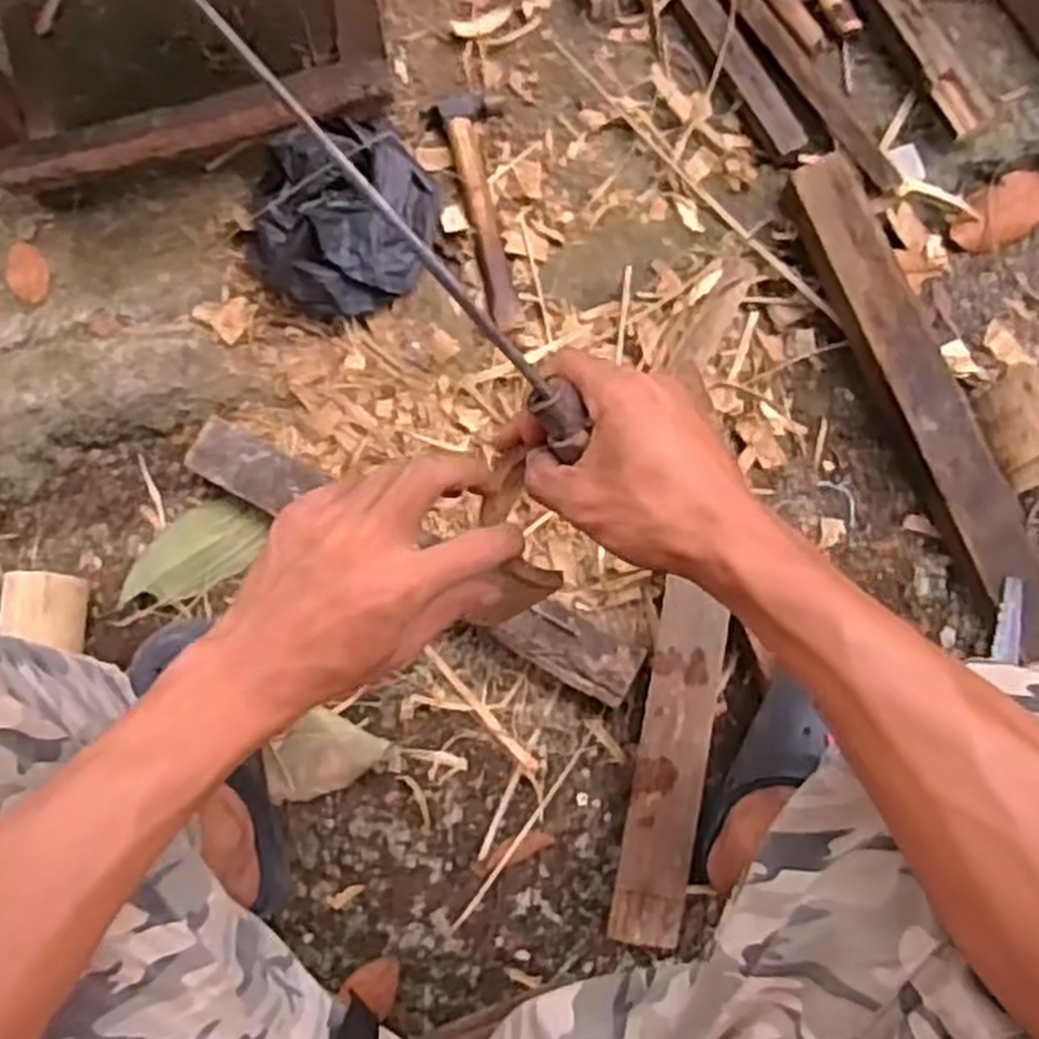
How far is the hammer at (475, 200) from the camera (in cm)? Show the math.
Edges: (452, 96), (522, 329)
Real span parallel to the image plane ≈ 23.5 cm
Span in the image = √((522 - 452)² + (329 - 96)²) = 243 px
Focal length ≈ 910 px
Depth = focal length · real span / span in the image = 910 · 23.5 / 243 = 88.0 cm
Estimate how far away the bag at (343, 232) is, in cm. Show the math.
Edges: (346, 120), (346, 321)
Real span parallel to the image plane ≈ 18.7 cm
Span in the image = 321 - 120 = 201 px
Depth = focal length · real span / span in the image = 910 · 18.7 / 201 = 84.7 cm
